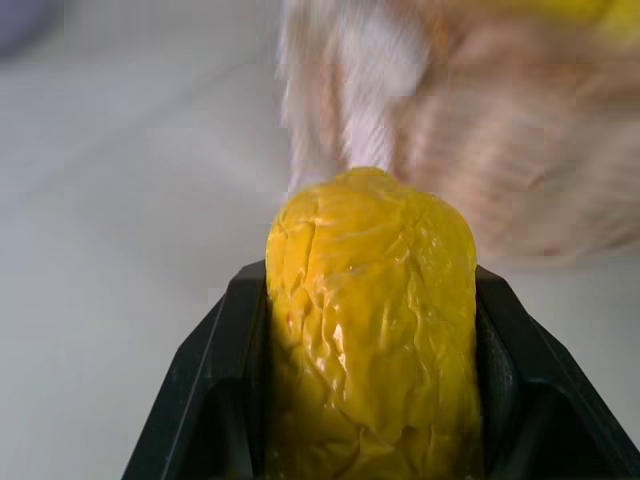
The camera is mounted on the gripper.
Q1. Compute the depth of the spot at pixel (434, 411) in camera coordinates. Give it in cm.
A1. about 6.1 cm

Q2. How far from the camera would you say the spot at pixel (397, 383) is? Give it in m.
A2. about 0.060 m

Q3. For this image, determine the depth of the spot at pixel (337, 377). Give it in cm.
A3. about 6.1 cm

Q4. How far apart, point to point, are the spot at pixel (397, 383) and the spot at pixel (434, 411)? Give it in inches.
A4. about 0.3 in

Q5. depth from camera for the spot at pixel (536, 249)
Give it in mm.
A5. about 160 mm

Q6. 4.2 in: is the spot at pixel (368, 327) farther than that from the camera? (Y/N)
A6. N

